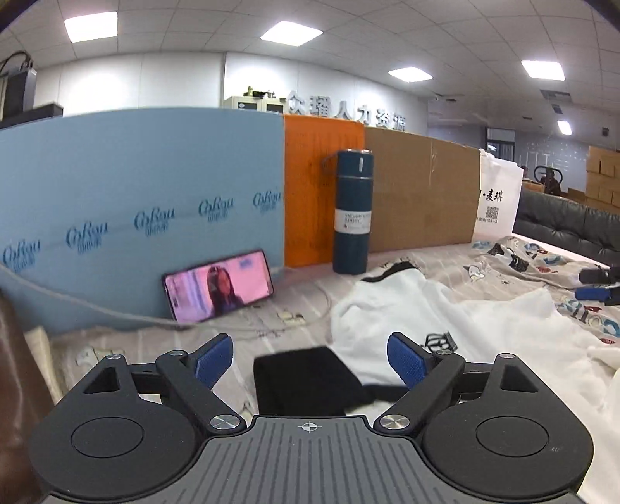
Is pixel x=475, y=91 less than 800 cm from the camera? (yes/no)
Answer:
yes
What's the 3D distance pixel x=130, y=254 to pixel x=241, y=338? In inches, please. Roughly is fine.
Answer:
roughly 6 in
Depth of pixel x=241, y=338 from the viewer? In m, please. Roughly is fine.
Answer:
roughly 0.30 m
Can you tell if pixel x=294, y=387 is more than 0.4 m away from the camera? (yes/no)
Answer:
no
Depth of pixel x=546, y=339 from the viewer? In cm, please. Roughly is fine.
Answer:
roughly 29 cm
